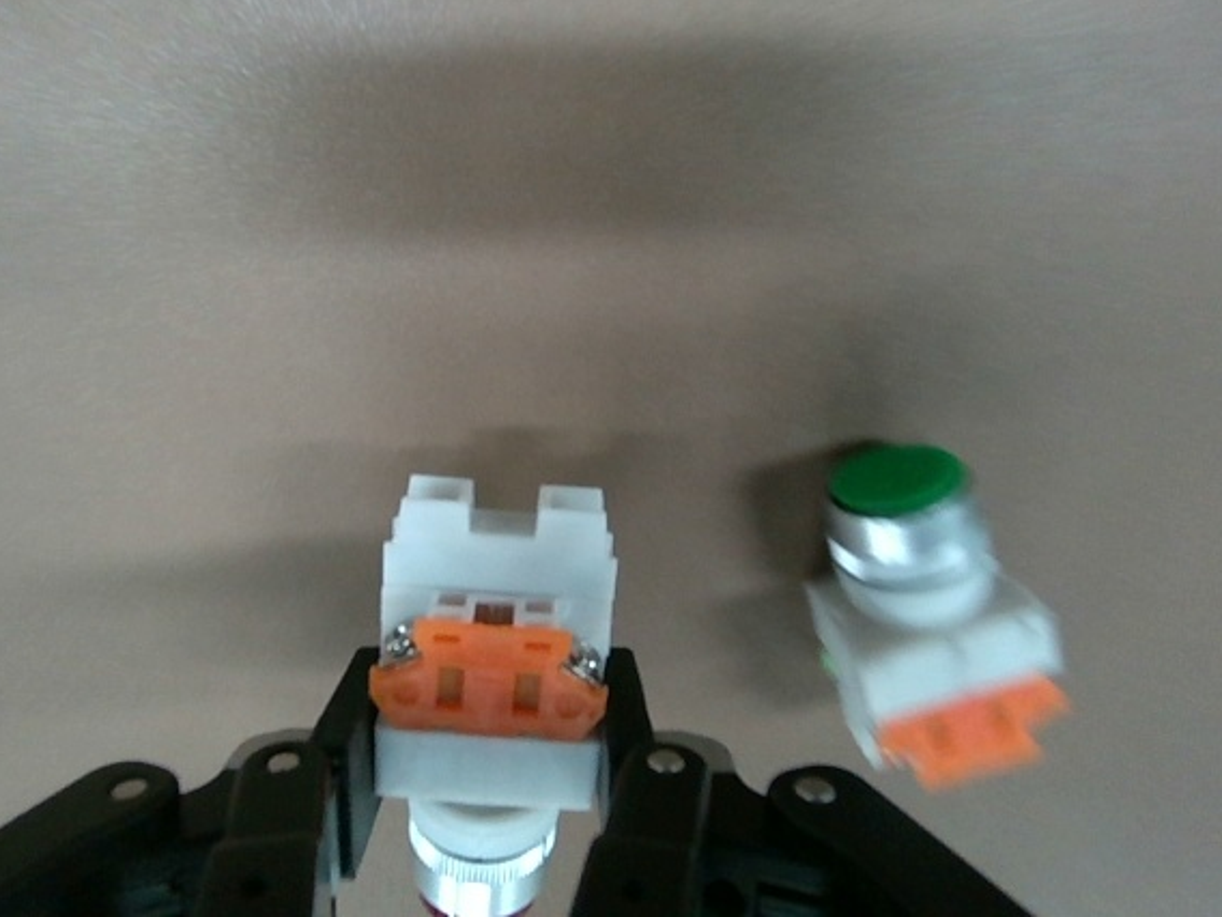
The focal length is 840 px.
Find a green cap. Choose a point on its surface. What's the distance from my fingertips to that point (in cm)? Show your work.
Where the fingertips would meet: at (492, 725), depth ~ 16.4 cm
Green cap: at (889, 481), depth ~ 15.9 cm
Forward = object depth - fingertip depth = 15.9 - 16.4 = -0.5 cm
Right of the fingertips ~ 7.6 cm
Down from the fingertips ~ -4.9 cm
Distance = sqrt(forward**2 + right**2 + down**2) = sqrt((-0.5)**2 + 7.6**2 + (-4.9)**2) = 9.1 cm
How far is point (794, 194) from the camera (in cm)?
15.4
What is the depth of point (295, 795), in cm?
11.0
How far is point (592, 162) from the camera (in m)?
0.151
